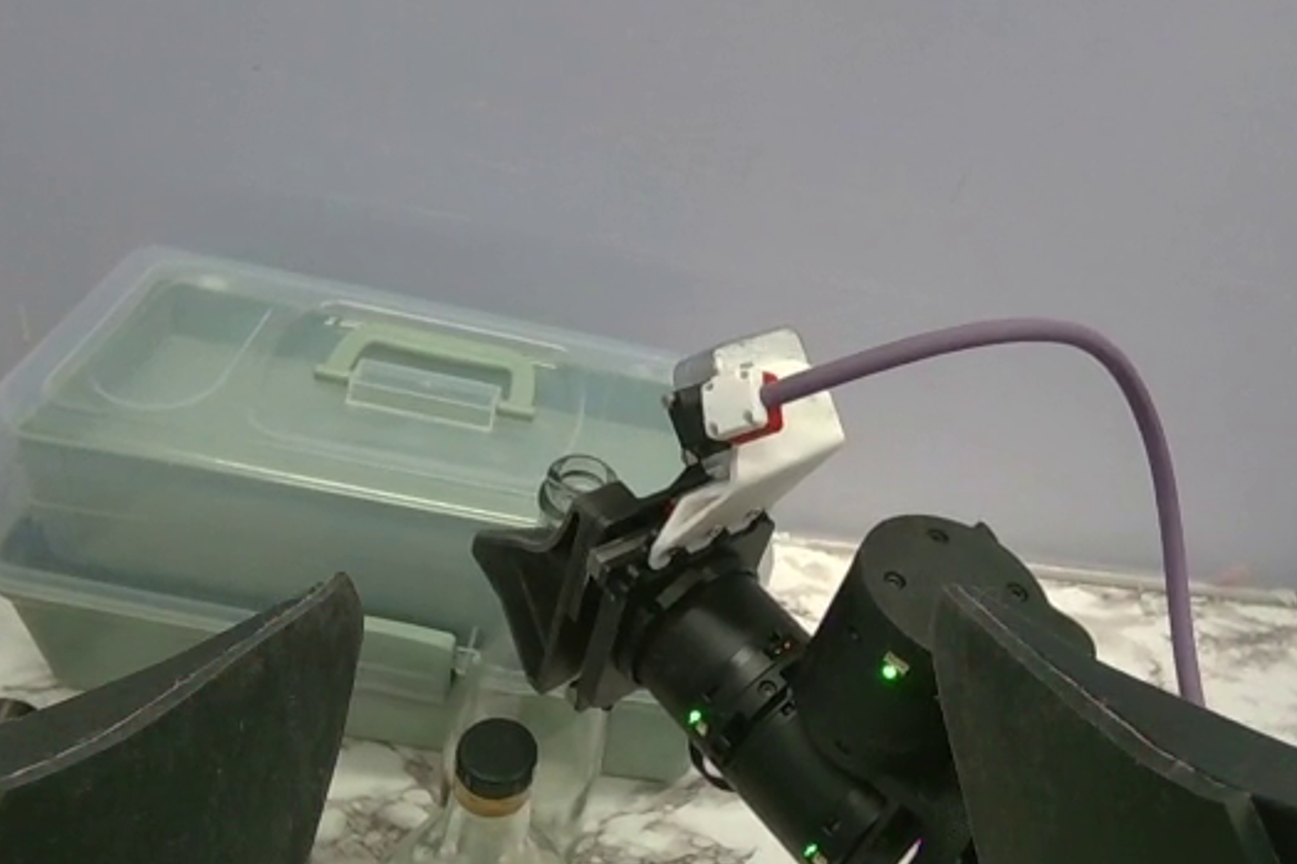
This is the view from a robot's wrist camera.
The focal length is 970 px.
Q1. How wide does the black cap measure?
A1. Around 0.027 m.

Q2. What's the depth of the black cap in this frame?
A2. Around 0.336 m.

